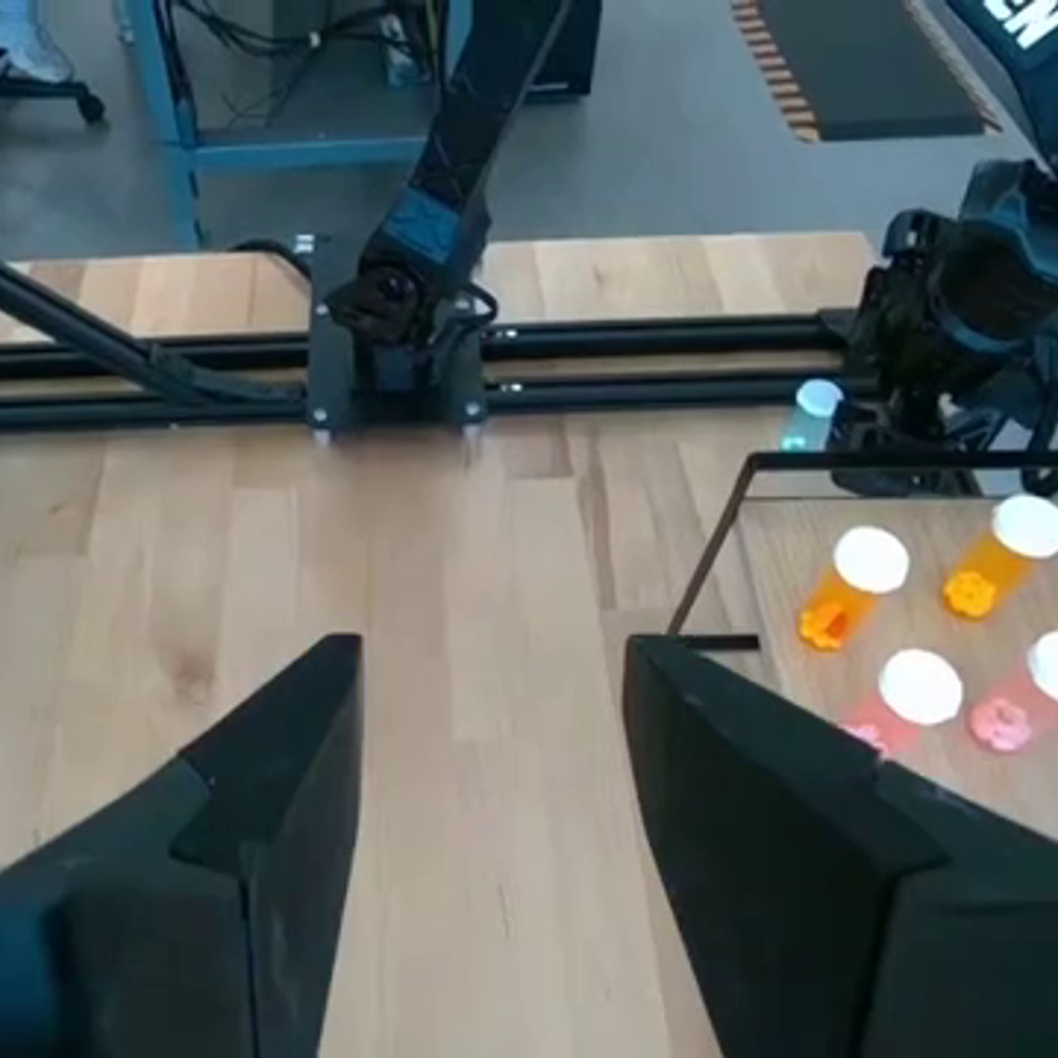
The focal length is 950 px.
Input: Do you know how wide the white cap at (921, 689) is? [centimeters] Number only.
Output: 2.9
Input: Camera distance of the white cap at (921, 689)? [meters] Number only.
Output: 0.341
